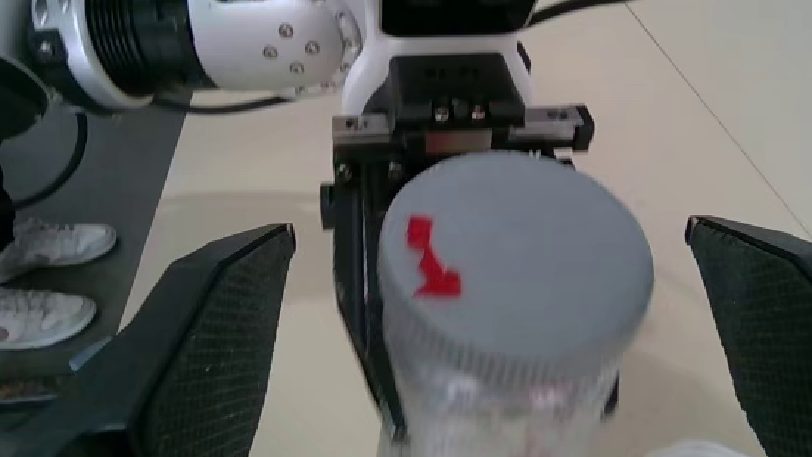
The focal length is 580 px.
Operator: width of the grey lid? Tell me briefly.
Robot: Side to side, the width of the grey lid is about 42 mm.
